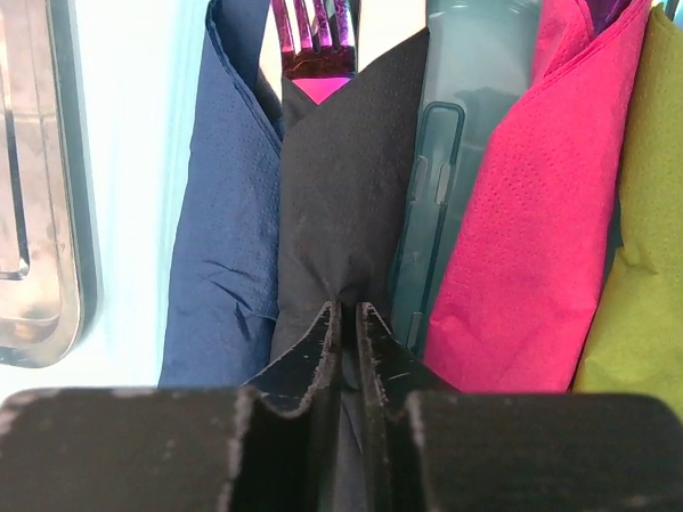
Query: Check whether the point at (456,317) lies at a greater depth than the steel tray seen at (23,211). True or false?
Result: false
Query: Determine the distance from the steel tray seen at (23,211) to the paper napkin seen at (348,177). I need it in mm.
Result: Estimated: 169 mm.
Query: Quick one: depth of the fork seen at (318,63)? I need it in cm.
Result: Approximately 13.8 cm.
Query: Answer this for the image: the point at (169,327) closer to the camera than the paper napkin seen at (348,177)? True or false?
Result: false
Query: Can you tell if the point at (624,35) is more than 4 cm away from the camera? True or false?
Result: true
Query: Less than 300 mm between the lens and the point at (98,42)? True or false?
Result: true
